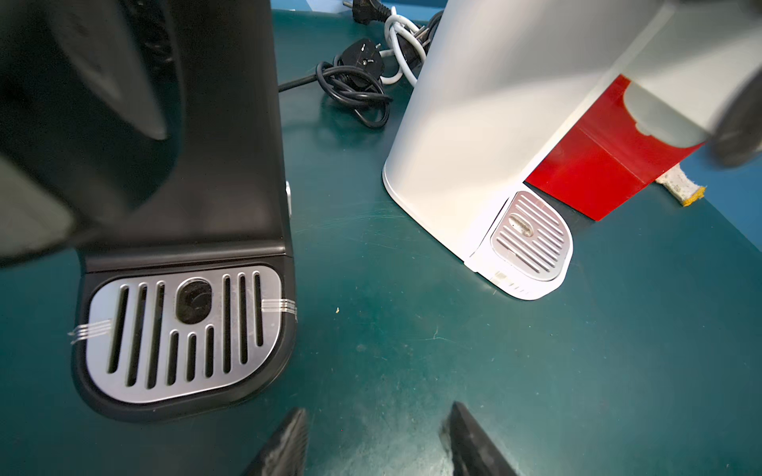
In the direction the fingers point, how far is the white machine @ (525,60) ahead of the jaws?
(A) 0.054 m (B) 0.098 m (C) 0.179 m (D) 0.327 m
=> B
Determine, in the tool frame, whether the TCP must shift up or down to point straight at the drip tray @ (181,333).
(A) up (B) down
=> B
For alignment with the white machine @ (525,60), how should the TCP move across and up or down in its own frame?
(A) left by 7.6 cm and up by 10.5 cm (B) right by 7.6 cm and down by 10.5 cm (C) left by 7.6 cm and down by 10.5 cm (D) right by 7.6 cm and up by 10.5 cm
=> D
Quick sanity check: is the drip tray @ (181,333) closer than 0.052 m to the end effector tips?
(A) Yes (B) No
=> B
